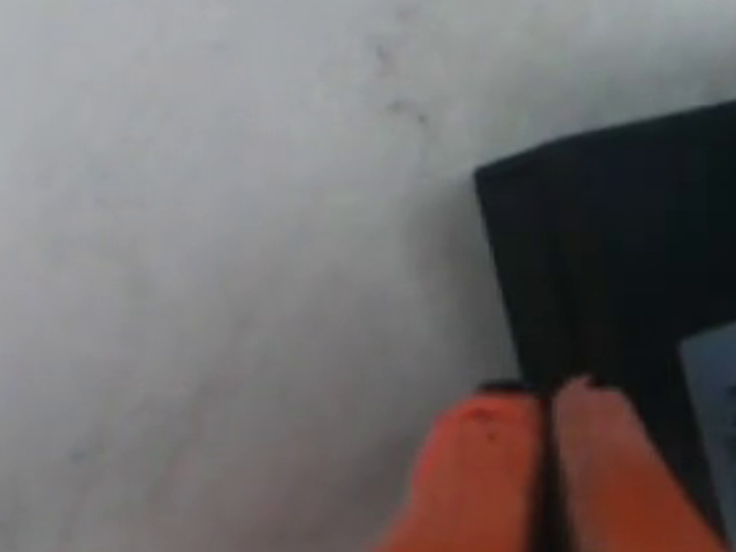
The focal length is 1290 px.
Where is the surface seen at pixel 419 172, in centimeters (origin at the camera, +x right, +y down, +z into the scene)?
(0.5, -1.1, 13.7)

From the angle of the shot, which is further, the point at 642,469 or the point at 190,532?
the point at 190,532

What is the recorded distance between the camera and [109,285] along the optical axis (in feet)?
0.416

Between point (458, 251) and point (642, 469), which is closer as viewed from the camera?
point (642, 469)

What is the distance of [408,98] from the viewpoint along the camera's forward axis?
0.450ft

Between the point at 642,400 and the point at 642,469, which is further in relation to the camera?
the point at 642,400

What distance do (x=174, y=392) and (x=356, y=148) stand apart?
0.099ft

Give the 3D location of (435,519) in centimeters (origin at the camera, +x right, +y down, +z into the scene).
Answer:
(0.5, 1.7, 9.2)

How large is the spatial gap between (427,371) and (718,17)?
0.057 m

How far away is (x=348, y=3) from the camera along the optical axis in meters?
0.136

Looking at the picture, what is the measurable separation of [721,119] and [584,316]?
0.024 meters

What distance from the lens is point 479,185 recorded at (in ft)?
0.448

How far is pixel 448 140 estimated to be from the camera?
0.138 metres

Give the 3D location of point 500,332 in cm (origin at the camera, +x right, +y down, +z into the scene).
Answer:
(1.4, 0.6, 13.9)

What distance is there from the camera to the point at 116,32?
128 millimetres

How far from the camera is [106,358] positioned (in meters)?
0.126

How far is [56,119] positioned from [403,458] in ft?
0.156

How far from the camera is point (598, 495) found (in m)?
0.094

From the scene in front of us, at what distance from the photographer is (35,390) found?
124 millimetres

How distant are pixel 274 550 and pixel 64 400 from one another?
0.024 m

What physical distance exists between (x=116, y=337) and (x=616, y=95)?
2.38 inches
